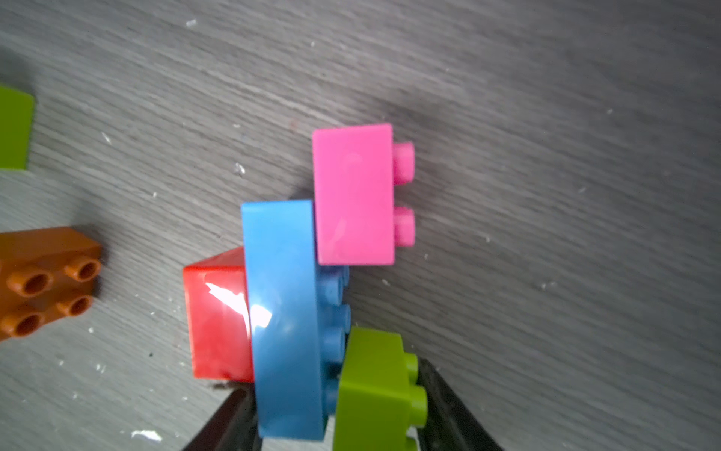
What's the as-the-crow-flies distance from the spot at pixel 289,357 to the darker lime green brick @ 374,390? (in cm)

2.3 centimetres.

Find the distance between the darker lime green brick @ 374,390 and the camera. (in cm)

6.2 centimetres.

If you measured straight from the spot at pixel 142,338 to the spot at pixel 95,216 with a ruler, what would you get? (in cm)

5.5 centimetres.

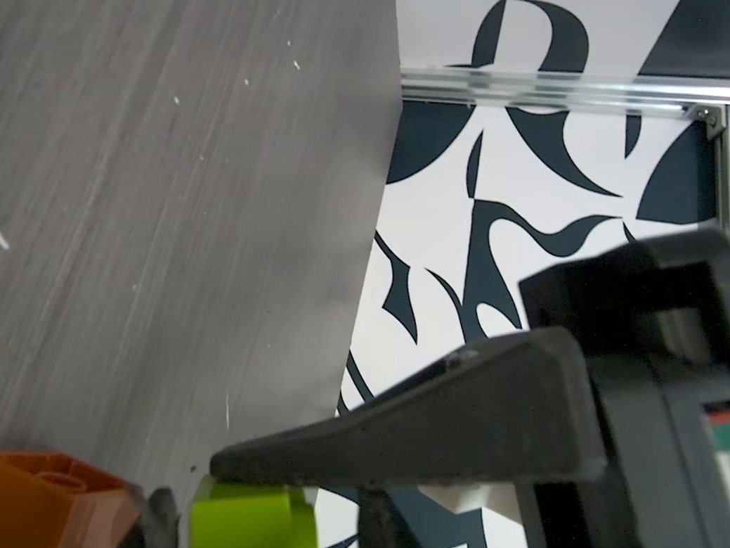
What's the as-the-crow-flies distance from the spot at pixel 144,105 to the spot at pixel 15,99? (in cm)

4.5 centimetres.

Find the distance between the spot at pixel 15,99 and the camera. (in cm)

9.3 centimetres.

If you measured straight from the spot at pixel 390,283 to the spot at pixel 678,42 with a ruler, what would you get? (in cm)

44.1 centimetres.

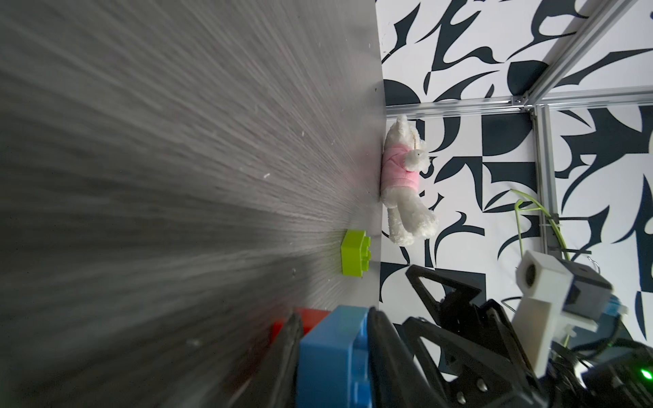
What's the as-the-crow-flies distance from the spot at pixel 580,316 to the spot at pixel 401,379? (in cm)

20.0 centimetres.

Find the distance between the spot at pixel 173,364 and the camera. (in cm)

5.7 centimetres.

If you measured straight from the spot at pixel 104,267 to the spot at pixel 256,157 with a ruler, what would you get? (in cm)

5.4 centimetres.

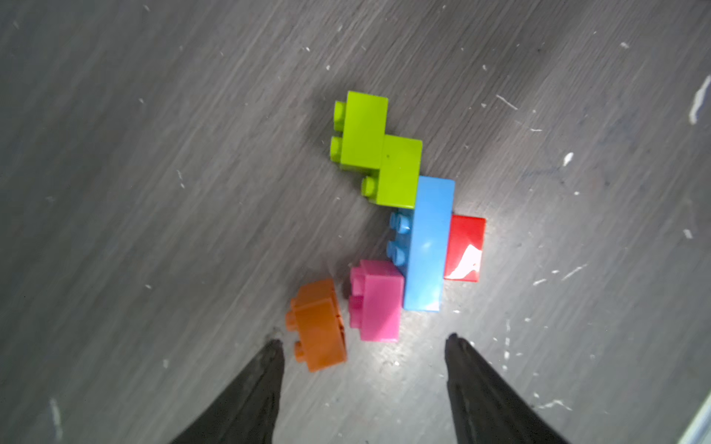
What's the as-the-crow-flies distance from the spot at pixel 146,355 to the red brick @ 466,248? (in cm)

18.1 centimetres.

Find the distance between the red brick @ 466,248 and the camera. (in cm)

12.7 centimetres.

If you measured straight from the pink brick @ 379,300 to the spot at pixel 241,169 with a ruler, what would you get? (in cm)

9.9 centimetres.

